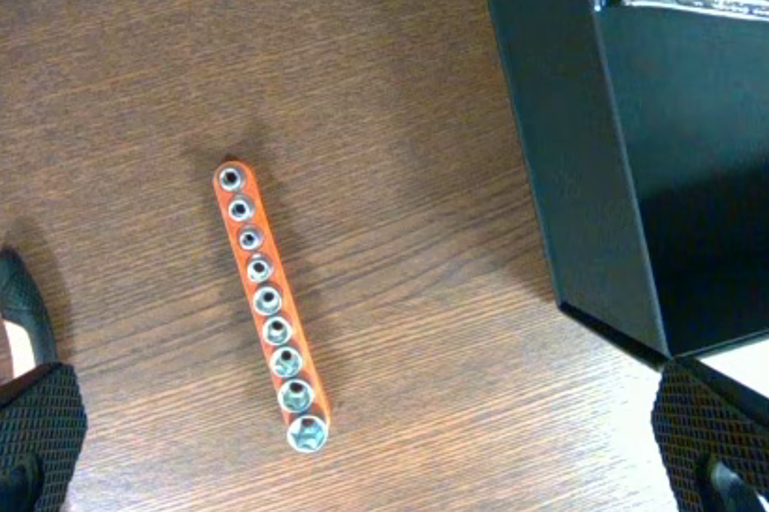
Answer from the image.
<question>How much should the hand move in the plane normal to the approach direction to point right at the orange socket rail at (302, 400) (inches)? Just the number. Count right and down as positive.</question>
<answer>[-1.1, 4.5]</answer>
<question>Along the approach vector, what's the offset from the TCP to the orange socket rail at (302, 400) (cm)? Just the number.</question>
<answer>10.7</answer>
